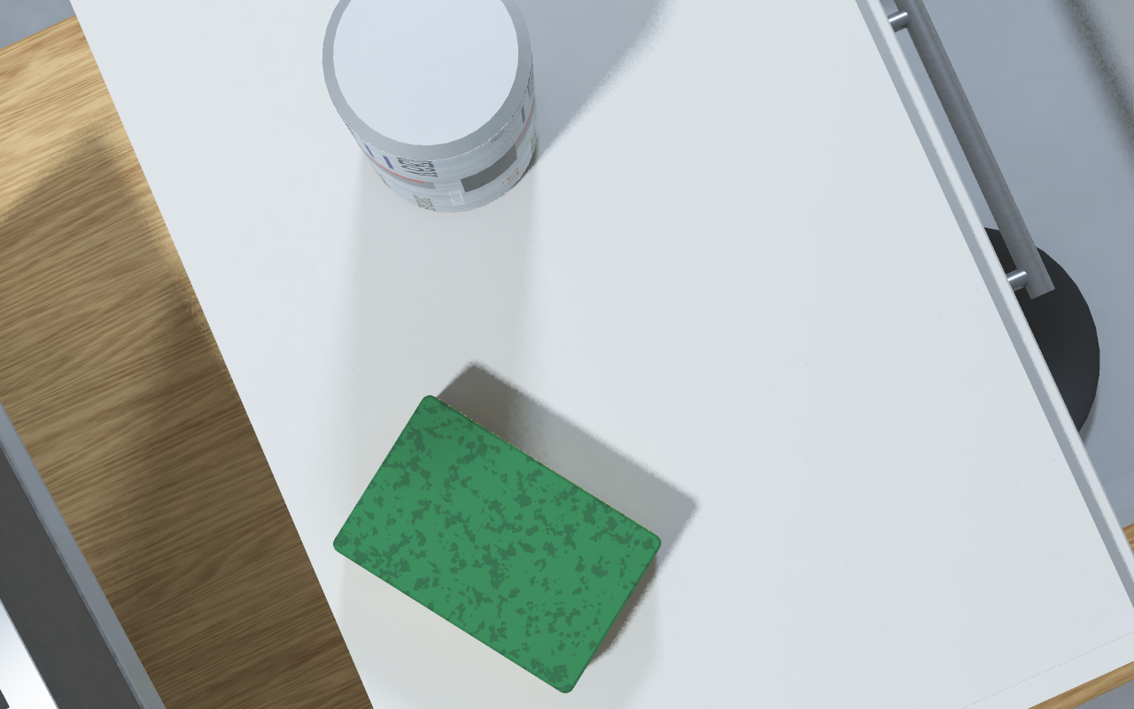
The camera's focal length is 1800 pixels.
Operator: The can at pixel (436, 95) is how far from the sponge at pixel (497, 543)?
Options: 3.7 inches | 6.6 inches | 20.1 inches | 11.5 inches
Robot: 6.6 inches
Operator: Along the viewing direction, how far away is the can at pixel (436, 95)?
Options: 10.9 inches | 22.1 inches
Robot: 22.1 inches
Operator: please estimate depth for the sponge at pixel (497, 543)
Options: 5.8 inches | 25.1 inches | 12.1 inches
Robot: 25.1 inches
Operator: Checking: how far is pixel (659, 247) from my camera right now?
Options: 26.8 inches | 17.6 inches | 40.8 inches
Robot: 26.8 inches
Operator: dist pixel (1031, 317) to pixel (659, 247)?
Options: 8.4 inches | 14.8 inches
Robot: 14.8 inches
Operator: Estimate the camera's range to pixel (1119, 510).
Options: 17.9 inches | 9.4 inches | 34.3 inches | 4.9 inches
Robot: 34.3 inches
